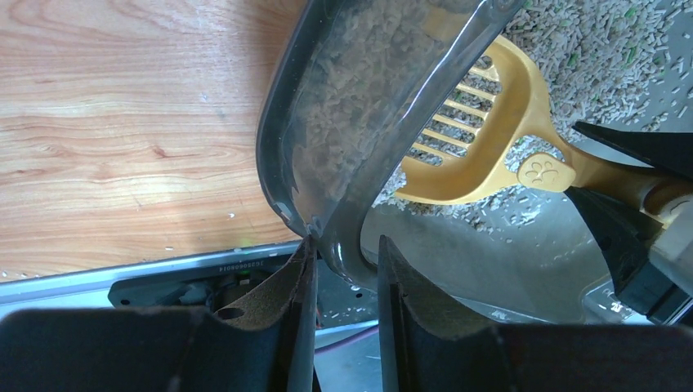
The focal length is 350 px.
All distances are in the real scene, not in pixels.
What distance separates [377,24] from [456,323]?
0.291 ft

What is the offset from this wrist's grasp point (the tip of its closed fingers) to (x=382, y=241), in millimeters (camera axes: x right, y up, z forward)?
(13, 2, -16)

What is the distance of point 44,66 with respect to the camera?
0.563 ft

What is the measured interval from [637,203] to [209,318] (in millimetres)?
227

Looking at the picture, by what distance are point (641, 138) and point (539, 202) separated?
0.115 metres

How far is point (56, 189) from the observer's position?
211 mm

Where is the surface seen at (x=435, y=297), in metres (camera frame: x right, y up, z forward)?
(0.019, -0.023, 0.084)

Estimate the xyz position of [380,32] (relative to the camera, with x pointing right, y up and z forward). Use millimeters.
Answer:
(8, 51, 107)

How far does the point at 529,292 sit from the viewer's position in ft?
0.920

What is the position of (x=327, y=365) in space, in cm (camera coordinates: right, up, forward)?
(-2.8, -18.5, 39.2)

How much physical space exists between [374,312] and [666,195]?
0.801ft

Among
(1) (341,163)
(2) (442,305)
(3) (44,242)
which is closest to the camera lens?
(2) (442,305)

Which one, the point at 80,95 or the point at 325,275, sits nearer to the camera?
the point at 80,95

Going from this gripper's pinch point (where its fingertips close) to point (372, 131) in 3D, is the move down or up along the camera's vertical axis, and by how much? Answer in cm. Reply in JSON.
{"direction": "up", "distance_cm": 3.8}

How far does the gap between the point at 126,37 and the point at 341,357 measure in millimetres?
348

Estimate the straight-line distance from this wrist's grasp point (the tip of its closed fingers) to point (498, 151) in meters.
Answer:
0.104

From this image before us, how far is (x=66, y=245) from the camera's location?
0.775 ft

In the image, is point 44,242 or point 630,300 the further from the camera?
point 44,242

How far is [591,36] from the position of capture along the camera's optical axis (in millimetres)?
209

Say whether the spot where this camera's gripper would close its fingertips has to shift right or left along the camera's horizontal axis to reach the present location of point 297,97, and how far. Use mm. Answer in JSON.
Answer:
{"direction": "left", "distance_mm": 20}

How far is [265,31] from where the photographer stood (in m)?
0.182

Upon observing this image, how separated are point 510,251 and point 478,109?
6.07 inches

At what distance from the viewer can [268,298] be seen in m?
0.081

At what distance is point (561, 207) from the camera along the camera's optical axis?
0.302 m

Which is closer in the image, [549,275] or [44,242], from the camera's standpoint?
[44,242]

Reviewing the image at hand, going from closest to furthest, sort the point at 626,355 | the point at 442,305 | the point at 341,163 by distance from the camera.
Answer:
the point at 626,355 < the point at 442,305 < the point at 341,163

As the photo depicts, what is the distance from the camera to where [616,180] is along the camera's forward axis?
0.625 ft
